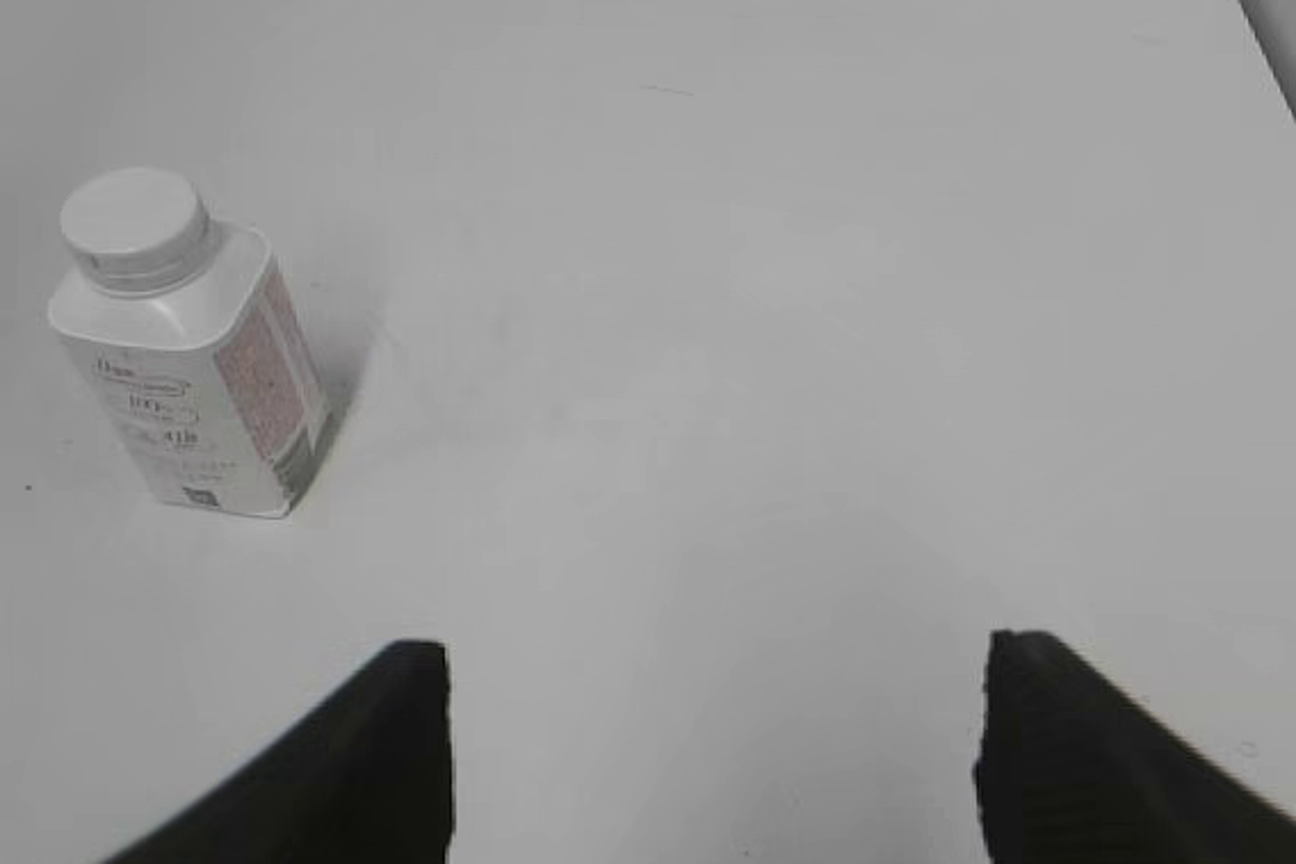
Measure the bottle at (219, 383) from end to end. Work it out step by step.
Real span ≈ 12.7 cm
Endpoints: (95, 178), (293, 505)
Apparent span = √((293 − 95)² + (505 − 178)²) = 382 px
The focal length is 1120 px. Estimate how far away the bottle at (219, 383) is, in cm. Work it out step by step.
Distance = focal length × real span / apparent span = 1120 × 12.7 / 382 = 37.2 cm
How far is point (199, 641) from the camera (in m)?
0.38
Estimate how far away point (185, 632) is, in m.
0.39
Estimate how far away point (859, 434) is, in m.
0.45
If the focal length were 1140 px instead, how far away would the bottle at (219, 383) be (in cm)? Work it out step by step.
Distance = focal length × real span / apparent span = 1140 × 12.7 / 382 = 37.9 cm
